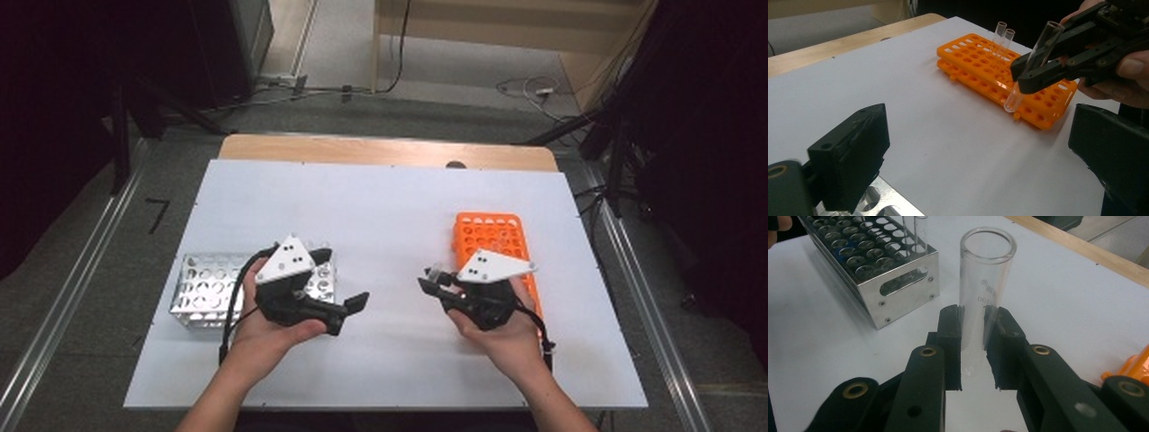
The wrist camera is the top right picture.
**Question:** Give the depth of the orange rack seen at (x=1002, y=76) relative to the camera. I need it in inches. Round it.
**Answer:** 13 inches

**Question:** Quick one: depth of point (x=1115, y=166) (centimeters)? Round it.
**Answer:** 7 centimeters

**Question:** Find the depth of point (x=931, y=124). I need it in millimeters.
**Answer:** 297 millimeters

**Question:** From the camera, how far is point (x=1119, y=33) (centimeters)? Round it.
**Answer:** 17 centimeters

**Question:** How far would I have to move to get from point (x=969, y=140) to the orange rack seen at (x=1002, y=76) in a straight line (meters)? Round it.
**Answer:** 0.12 meters

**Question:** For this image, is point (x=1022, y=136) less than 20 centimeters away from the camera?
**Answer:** no

